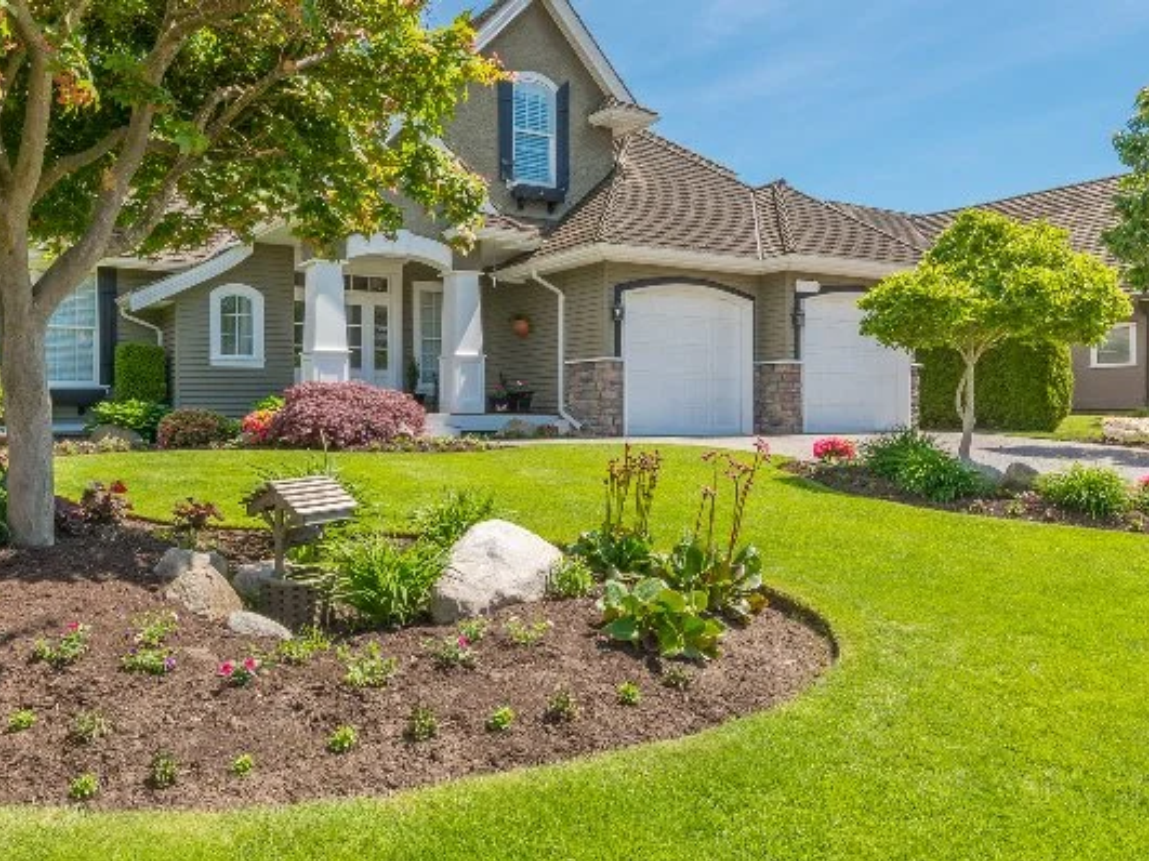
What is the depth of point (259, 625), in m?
5.000
